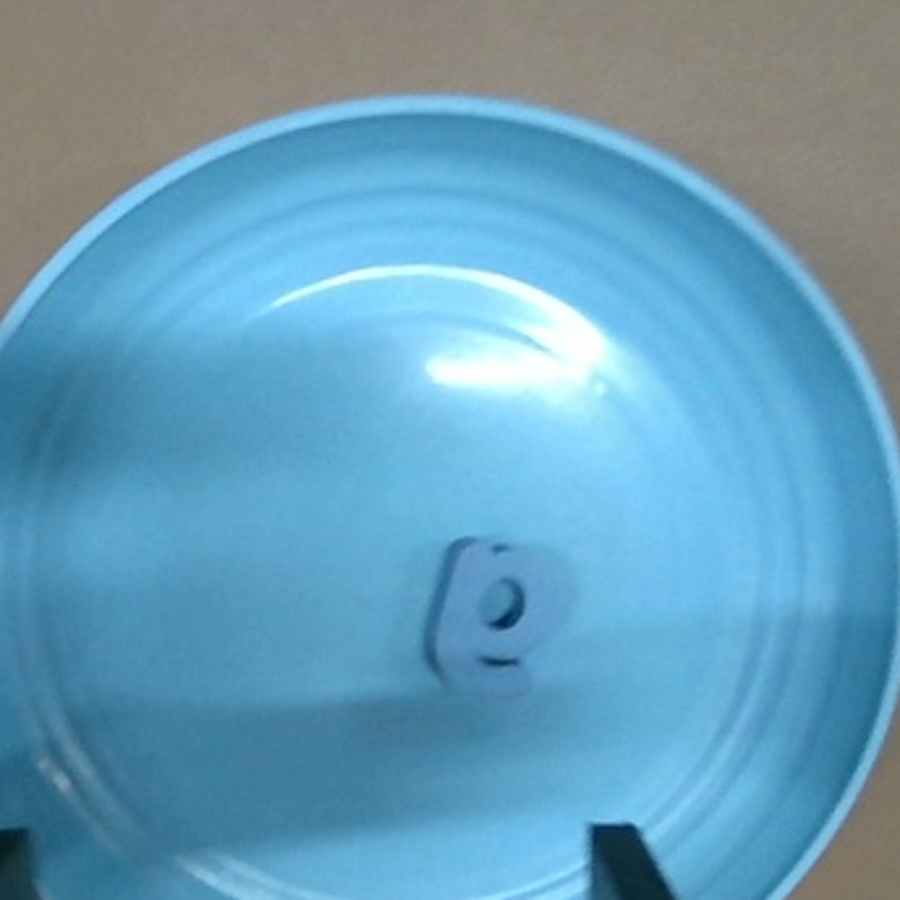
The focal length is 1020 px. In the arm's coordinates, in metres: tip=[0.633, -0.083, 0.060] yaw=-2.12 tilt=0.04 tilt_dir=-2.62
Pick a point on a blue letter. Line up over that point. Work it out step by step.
Blue letter: at (490, 613)
Going straight down, the gripper lands at: (318, 717)
Error right in the image ≈ 0.038 m
Error up in the image ≈ 0.022 m
Image right, in the arm's axes = (cos(yaw), sin(yaw)) = (cos(-2.12), sin(-2.12)) = (-0.522, -0.853)
Image up, in the arm's axes = (-sin(yaw), cos(yaw)) = (0.853, -0.522)
Move = error right · image right + error up · image up = 0.038 · (-0.522, -0.853) + 0.022 · (0.853, -0.522) = (-0.001, -0.044) m
New position = tip + move = (0.633, -0.083) + (-0.001, -0.044) = (0.632, -0.127) m
Distance to move = √((-0.001)² + (-0.044)²) = 0.044 m
Already lined up (within 0.02 m)? 0.044 ≥ 0.02, so no
